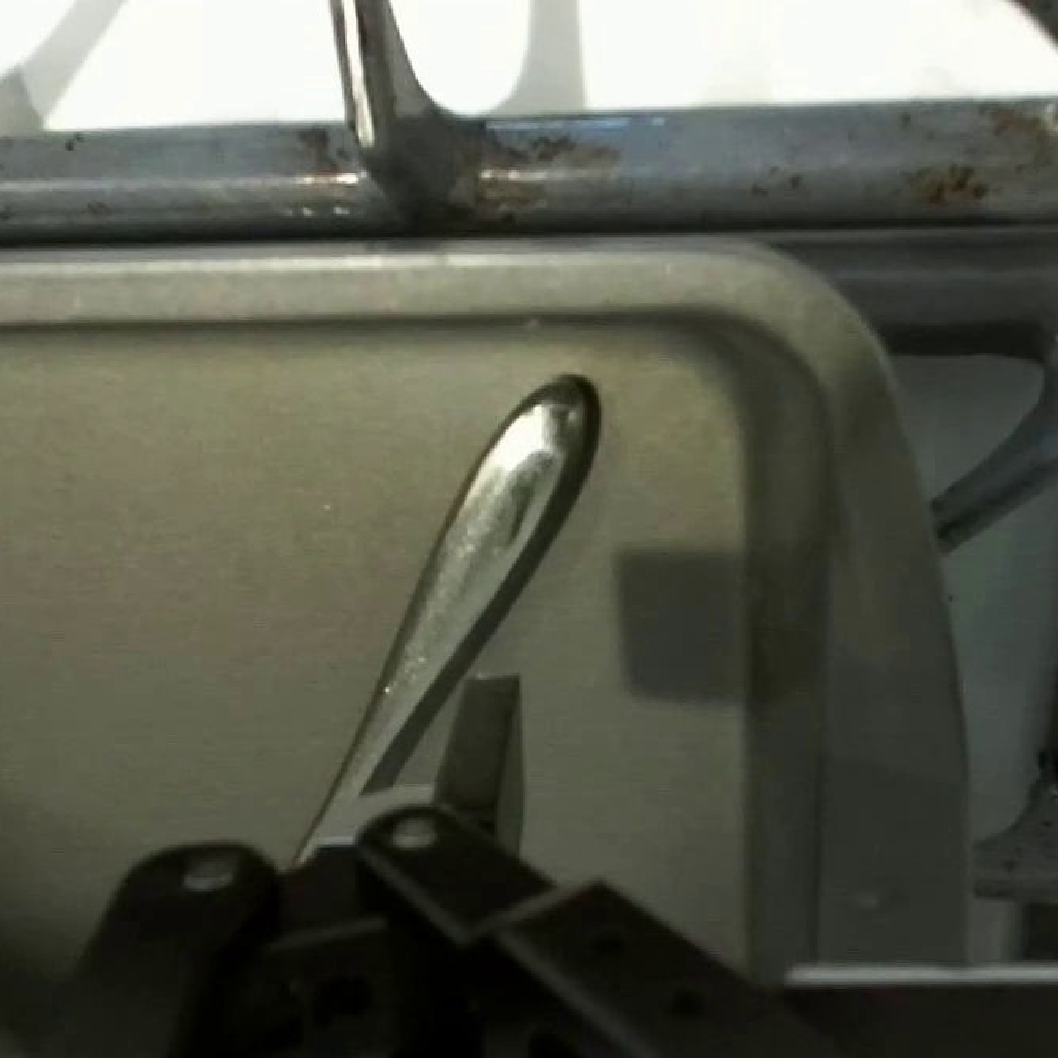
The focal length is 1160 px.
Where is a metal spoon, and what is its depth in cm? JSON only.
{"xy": [489, 538], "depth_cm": 18.7}
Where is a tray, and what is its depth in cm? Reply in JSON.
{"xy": [119, 633], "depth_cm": 21.1}
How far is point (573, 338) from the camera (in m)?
0.172
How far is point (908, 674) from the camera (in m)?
0.137
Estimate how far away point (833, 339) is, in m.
0.119
